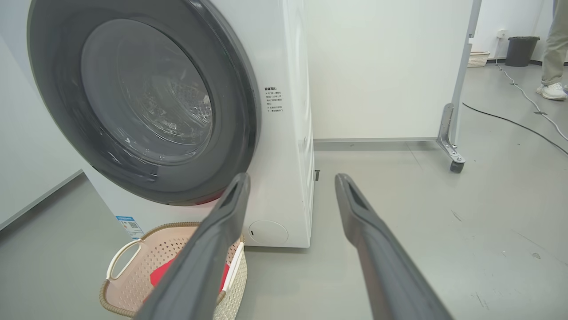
Prompt: Looking at this photo, is the spot at (521, 44) or the spot at (434, 207) farther from where the picture was taken?
Response: the spot at (521, 44)

Prompt: Assess if the spot at (121, 94) is at a larger distance from the camera than the spot at (98, 37). Return a boolean.
Response: true

Prompt: Tell me how far into the scene the spot at (510, 58) sits, measured from the camera.
Response: 2.06m

Prompt: Find the distance between the spot at (434, 207) and the spot at (510, 58).
Response: 2.50m

Prompt: Tell me the distance between the camera and the spot at (112, 298).
Response: 0.43m

Prompt: Estimate depth: the spot at (267, 119).
Response: 0.41m

